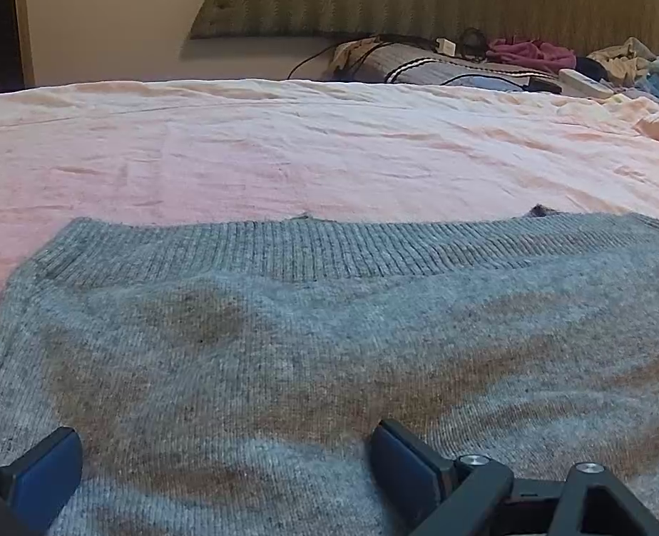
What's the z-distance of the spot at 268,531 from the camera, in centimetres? Roughly 11.0 centimetres from the viewpoint.
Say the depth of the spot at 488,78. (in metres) Approximately 0.942 metres.
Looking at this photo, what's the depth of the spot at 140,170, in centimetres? 32.6 centimetres from the camera.
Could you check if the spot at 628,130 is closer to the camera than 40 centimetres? no
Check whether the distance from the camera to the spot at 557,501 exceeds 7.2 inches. no
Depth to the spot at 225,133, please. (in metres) The depth is 0.406 metres.
